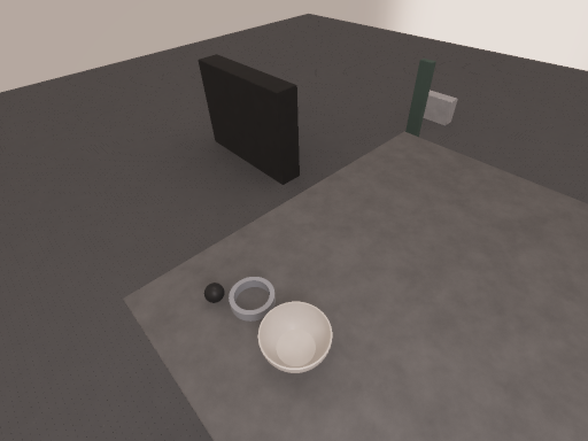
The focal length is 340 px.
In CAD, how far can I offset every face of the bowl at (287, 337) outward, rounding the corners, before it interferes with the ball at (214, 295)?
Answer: 12.4 centimeters
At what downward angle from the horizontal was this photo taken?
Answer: 42°
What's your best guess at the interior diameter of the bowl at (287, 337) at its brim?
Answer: 12.9 centimeters
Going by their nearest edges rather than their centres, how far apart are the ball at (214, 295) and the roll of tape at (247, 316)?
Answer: 1.3 centimeters
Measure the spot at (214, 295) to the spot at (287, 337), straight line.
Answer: 17.5 centimeters
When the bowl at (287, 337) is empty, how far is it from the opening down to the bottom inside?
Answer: 5.3 centimeters
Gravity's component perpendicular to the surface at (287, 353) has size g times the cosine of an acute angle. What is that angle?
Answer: 0°
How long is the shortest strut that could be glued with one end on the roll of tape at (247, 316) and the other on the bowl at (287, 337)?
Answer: 3.2 centimeters
